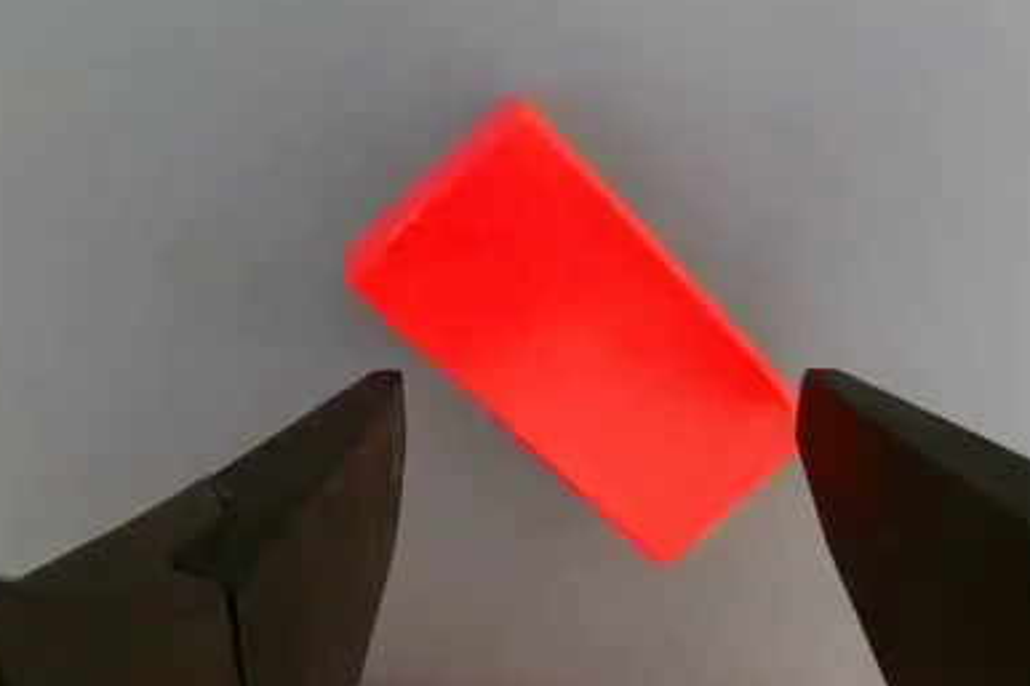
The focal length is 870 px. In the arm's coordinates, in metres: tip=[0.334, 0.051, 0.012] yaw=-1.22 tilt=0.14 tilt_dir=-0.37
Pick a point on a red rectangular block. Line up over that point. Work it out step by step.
Red rectangular block: pixel (567, 337)
Where the gripper would land: (596, 396)
Offset right in the image ≈ -0.004 m
Offset up in the image ≈ 0.009 m
Image right, in the arm's axes = (cos(yaw), sin(yaw)) = (cos(-1.22), sin(-1.22)) = (0.344, -0.939)
Image up, in the arm's axes = (-sin(yaw), cos(yaw)) = (0.939, 0.344)
Move = offset right × image right + offset up × image up = -0.004 × (0.344, -0.939) + 0.009 × (0.939, 0.344) = (0.007, 0.007) m
Target = tip + move = (0.334, 0.051) + (0.007, 0.007) = (0.341, 0.058) m
Distance to move = √(0.007² + 0.007²) = 0.010 m
Lined up already (within 0.02 m)? 0.010 < 0.02, so yes
